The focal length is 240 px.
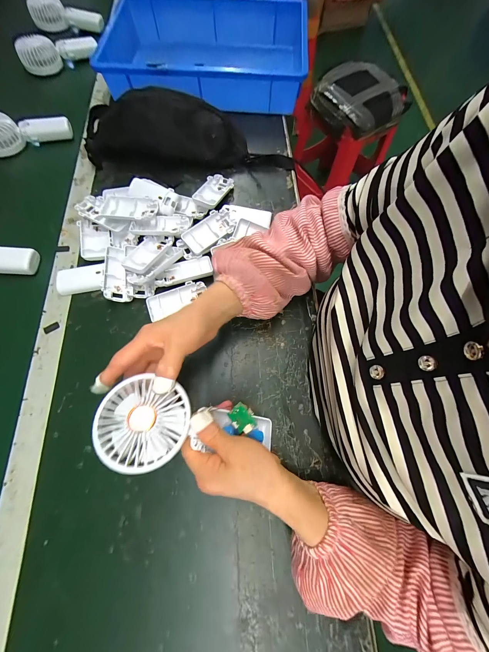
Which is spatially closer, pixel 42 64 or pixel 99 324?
pixel 99 324

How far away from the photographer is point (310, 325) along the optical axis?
37.4 centimetres

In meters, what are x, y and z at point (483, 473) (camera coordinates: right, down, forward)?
(0.144, 0.088, 0.142)

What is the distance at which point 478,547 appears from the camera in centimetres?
14.9

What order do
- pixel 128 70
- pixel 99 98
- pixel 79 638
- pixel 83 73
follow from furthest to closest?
pixel 83 73 > pixel 99 98 > pixel 128 70 > pixel 79 638

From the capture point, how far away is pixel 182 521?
292mm

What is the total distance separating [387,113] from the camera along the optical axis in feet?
3.073

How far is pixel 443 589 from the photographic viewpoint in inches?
7.89

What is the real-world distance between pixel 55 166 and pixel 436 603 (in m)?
0.929

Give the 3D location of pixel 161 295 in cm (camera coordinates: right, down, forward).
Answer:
(-13.1, -4.9, 37.6)

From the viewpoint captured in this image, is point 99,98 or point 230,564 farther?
point 99,98

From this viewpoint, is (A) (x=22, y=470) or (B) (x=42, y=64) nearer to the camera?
(A) (x=22, y=470)

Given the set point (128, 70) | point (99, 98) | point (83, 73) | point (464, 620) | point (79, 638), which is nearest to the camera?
point (464, 620)

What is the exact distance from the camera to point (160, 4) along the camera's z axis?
63.9 centimetres

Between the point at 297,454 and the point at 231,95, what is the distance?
73.4 centimetres

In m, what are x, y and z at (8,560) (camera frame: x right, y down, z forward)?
(-0.277, 0.275, 0.278)

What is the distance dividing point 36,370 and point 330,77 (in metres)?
1.415

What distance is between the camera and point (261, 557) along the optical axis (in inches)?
11.13

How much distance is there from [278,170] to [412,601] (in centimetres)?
62.9

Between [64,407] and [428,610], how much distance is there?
0.445 metres

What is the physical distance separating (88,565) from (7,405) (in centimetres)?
44.6

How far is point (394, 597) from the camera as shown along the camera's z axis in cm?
20.3

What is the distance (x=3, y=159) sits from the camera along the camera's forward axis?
52.6 cm
